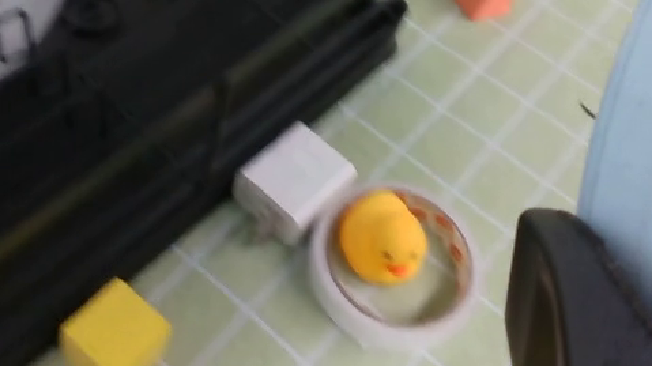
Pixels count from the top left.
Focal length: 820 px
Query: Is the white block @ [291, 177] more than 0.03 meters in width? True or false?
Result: true
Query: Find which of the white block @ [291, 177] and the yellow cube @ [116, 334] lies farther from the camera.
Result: the white block
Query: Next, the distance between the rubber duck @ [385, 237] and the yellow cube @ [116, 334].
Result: 0.15 meters
